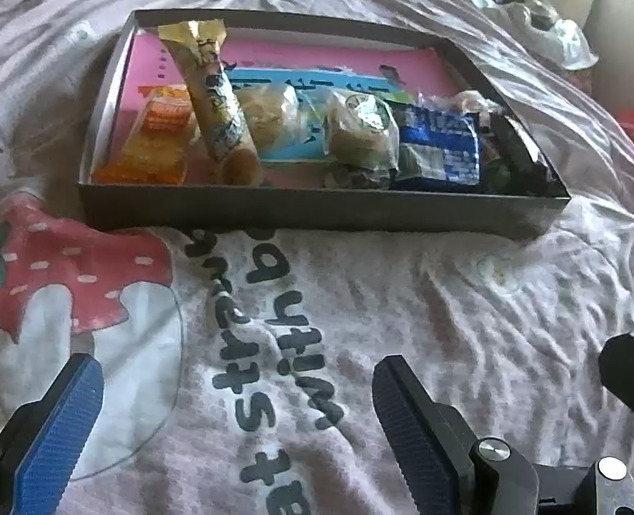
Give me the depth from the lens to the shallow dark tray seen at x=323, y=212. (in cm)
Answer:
I'd say 22.3 centimeters.
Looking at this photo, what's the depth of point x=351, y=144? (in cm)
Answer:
21.7 centimeters from the camera.
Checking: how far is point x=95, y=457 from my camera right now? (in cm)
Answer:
It's 14.0 centimeters away.
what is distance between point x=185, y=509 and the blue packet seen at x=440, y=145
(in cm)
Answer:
Roughly 23.0 centimeters in a straight line.
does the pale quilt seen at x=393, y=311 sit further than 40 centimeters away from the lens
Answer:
No.
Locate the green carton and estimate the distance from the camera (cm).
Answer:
This photo doesn't show any green carton.
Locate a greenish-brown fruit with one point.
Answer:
This photo doesn't show any greenish-brown fruit.
